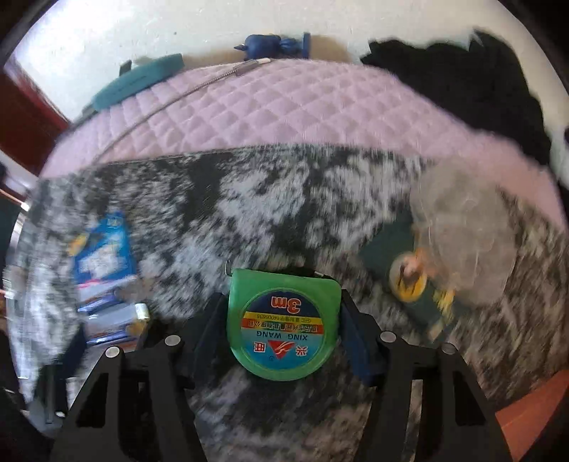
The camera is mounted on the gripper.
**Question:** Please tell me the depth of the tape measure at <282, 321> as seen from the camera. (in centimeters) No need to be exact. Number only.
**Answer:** 9

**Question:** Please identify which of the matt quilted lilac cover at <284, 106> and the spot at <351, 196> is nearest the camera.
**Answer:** spot at <351, 196>

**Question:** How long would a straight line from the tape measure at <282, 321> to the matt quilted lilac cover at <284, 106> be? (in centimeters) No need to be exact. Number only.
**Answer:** 16

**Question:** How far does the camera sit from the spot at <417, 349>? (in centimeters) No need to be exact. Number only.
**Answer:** 7

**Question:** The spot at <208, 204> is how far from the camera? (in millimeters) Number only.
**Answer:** 136

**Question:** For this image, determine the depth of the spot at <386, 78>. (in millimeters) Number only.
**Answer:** 167

